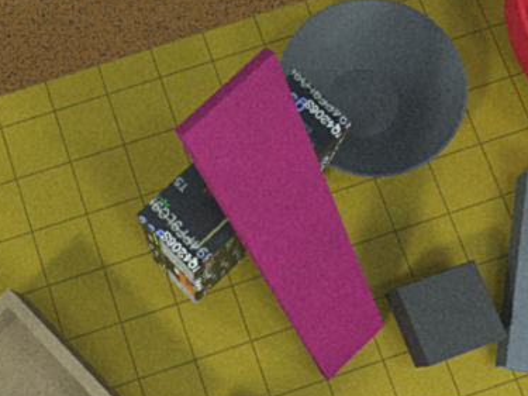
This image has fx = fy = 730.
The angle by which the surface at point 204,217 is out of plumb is 90 deg.
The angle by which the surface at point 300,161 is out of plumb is 33 deg.
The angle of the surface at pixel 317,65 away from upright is 50 deg.
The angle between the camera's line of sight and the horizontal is 75 deg.
